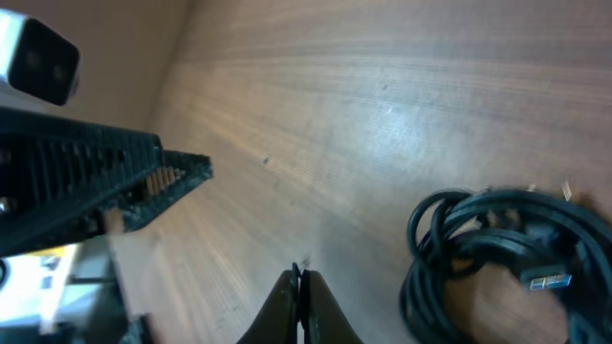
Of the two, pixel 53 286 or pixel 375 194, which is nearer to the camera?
pixel 375 194

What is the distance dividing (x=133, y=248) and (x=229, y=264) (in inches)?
16.28

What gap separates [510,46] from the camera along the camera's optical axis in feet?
0.685

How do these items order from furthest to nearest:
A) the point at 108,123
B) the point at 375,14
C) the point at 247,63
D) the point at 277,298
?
1. the point at 108,123
2. the point at 247,63
3. the point at 375,14
4. the point at 277,298

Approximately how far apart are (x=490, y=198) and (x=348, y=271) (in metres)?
0.131

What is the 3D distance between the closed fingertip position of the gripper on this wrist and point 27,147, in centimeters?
13.3

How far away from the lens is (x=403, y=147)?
251 millimetres

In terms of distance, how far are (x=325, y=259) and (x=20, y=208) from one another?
0.219m

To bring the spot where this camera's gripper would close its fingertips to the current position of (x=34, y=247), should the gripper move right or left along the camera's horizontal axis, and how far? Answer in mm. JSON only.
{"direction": "left", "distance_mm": 127}

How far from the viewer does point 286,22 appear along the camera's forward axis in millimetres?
423

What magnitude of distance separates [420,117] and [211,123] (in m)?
0.378

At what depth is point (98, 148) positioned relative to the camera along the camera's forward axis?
0.446 feet

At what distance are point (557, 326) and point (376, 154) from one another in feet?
0.526

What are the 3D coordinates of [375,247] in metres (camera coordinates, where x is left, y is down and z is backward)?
(-0.058, 0.061, -0.250)

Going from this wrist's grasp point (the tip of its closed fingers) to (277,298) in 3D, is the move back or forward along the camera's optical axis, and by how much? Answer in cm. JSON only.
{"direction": "back", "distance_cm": 2.2}

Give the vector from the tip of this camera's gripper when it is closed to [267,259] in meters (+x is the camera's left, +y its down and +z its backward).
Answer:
(0.039, 0.063, -0.250)

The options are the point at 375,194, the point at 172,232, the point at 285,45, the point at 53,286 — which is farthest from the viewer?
the point at 53,286

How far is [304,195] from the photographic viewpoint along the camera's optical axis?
323 mm

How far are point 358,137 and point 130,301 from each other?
2.003 ft

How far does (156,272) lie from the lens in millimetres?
564

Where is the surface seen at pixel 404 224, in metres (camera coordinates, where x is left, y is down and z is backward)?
(-0.078, 0.040, -0.236)

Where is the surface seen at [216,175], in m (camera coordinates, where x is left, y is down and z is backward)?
(0.132, 0.006, -0.473)

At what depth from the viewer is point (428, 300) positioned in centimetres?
19.3

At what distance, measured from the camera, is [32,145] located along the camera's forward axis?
13.3 cm

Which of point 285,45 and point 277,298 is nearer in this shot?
point 277,298

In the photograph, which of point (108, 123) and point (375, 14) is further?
point (108, 123)

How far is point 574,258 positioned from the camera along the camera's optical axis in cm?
15.5
